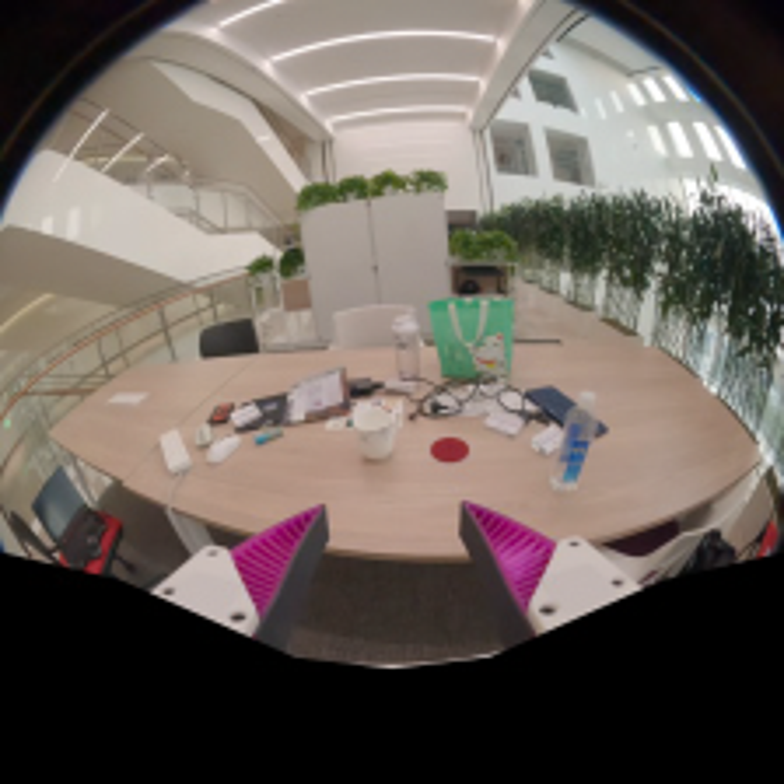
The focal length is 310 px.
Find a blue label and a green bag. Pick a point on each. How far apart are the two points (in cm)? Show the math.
Blue label: pixel (575, 446), depth ≈ 47.5 cm
Green bag: pixel (474, 337), depth ≈ 92.9 cm
Offset across the image ≈ 27.6 cm
Depth offset = 92.9 - 47.5 = 45.4 cm
Straight-line distance = √(offset across the image² + depth offset²) = √(27.6² + 45.4²) = 53.1 cm
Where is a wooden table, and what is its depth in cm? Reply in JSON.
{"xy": [404, 509], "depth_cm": 55.0}
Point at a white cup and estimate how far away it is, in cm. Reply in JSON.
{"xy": [376, 428], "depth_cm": 63.6}
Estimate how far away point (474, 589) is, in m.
1.307
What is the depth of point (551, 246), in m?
3.650
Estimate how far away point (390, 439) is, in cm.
67.8
